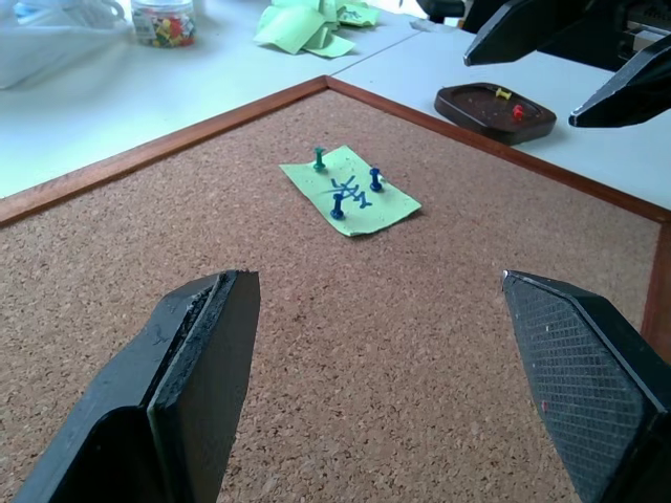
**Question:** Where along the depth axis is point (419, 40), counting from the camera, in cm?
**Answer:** Maybe 52.7 centimeters.

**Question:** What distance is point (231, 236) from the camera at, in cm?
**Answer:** Around 20.4 centimeters.

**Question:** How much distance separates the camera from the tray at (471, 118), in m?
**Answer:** Roughly 0.337 meters from the viewpoint.

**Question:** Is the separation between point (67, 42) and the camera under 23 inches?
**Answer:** Yes

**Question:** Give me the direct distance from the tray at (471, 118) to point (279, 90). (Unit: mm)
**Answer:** Close to 163 millimeters.

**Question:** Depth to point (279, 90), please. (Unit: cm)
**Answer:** About 35.2 centimeters from the camera.

